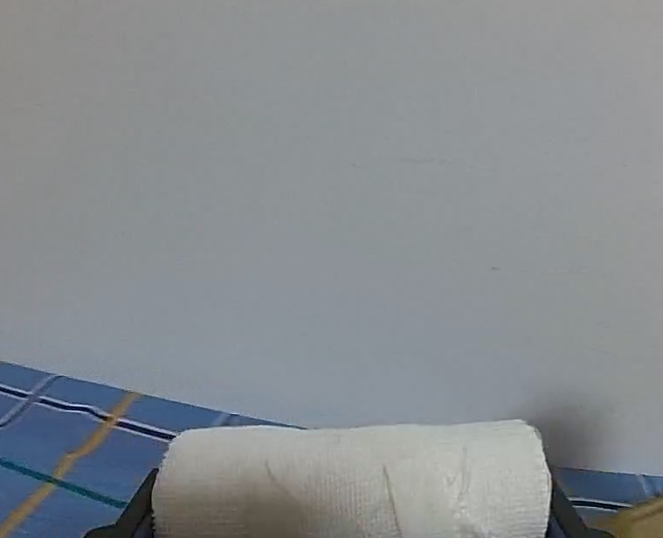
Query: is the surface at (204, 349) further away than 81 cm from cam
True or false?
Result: False
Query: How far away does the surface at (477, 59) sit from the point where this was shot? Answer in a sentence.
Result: Its depth is about 30.9 cm.
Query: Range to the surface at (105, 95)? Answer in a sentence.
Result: It's 36.1 cm away.
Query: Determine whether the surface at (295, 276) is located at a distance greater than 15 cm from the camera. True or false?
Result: True
